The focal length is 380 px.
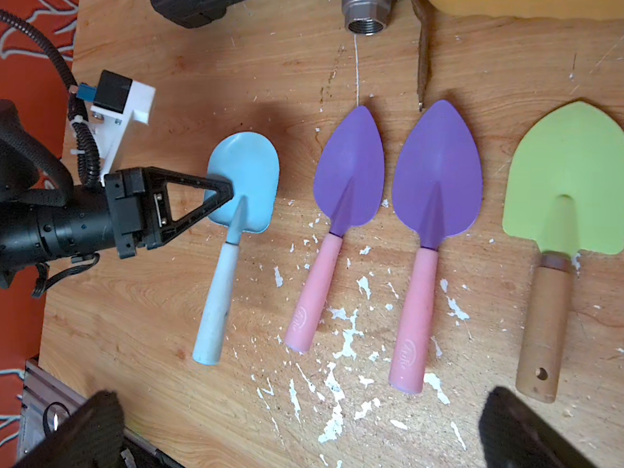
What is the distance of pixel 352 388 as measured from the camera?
0.361 metres

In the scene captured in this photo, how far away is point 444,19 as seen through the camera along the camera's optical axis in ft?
1.028

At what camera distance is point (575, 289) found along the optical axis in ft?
0.895

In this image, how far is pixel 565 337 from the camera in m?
0.276

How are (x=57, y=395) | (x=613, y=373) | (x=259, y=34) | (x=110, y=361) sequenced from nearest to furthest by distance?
(x=613, y=373) < (x=259, y=34) < (x=110, y=361) < (x=57, y=395)

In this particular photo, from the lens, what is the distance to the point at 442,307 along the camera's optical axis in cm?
31.9

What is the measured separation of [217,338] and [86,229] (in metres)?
0.142

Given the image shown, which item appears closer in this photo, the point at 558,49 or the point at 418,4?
the point at 558,49

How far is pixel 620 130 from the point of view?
0.830ft

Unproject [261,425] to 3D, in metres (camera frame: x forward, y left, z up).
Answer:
(0.415, 0.054, -0.184)

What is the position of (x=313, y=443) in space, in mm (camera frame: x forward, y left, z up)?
(382, -1, -184)

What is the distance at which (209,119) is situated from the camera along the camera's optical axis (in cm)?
45.7

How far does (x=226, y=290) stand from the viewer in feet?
1.163

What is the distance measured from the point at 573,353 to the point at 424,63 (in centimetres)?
23.0

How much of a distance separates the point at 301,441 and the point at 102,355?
0.346 meters

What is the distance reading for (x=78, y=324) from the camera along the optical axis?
60.0 cm

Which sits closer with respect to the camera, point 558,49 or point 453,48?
point 558,49

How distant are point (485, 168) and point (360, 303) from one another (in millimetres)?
153

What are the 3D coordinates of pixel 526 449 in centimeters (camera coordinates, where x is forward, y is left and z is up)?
(8.4, -4.4, -4.1)

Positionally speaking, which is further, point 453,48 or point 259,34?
point 259,34

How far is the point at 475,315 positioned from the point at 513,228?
0.227 ft

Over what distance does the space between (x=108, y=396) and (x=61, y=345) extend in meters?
0.651

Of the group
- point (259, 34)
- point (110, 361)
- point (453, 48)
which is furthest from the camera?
point (110, 361)
